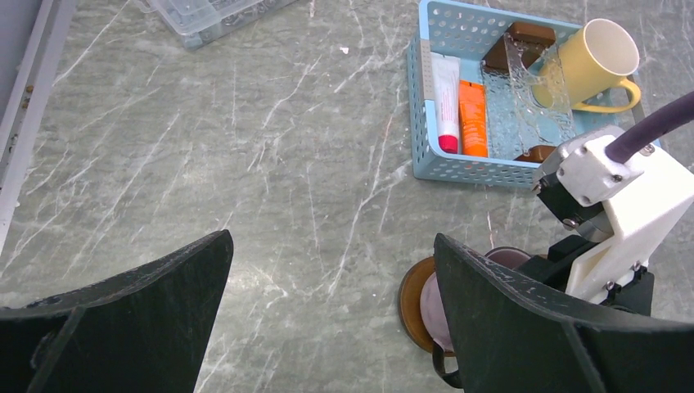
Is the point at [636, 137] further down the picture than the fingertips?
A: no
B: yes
A
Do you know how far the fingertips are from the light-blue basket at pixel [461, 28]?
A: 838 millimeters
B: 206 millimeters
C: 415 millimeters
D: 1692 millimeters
C
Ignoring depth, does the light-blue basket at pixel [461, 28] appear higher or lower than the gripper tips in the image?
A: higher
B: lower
A
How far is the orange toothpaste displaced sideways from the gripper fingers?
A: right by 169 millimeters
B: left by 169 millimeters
A
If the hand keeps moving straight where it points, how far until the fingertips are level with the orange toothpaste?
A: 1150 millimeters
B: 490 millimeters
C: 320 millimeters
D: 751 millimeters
C
